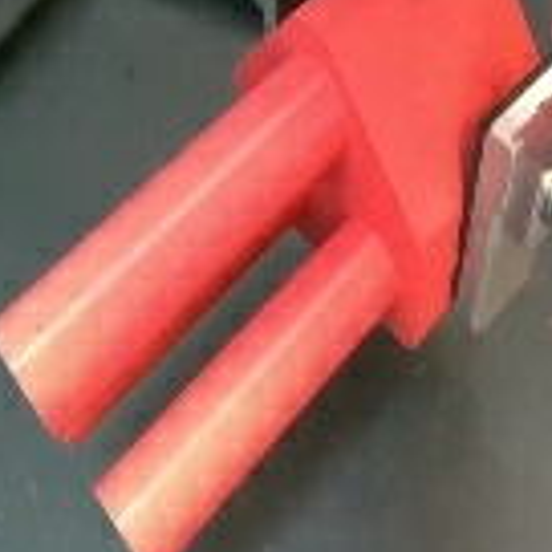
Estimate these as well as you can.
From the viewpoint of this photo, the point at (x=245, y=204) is 4.6 in away.
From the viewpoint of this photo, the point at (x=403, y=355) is 6.4 in away.
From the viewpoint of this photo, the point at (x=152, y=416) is 6.5 in away.
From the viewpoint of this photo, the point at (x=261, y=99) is 4.7 in away.
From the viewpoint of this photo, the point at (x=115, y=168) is 8.2 in away.
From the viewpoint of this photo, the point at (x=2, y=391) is 6.8 in away.
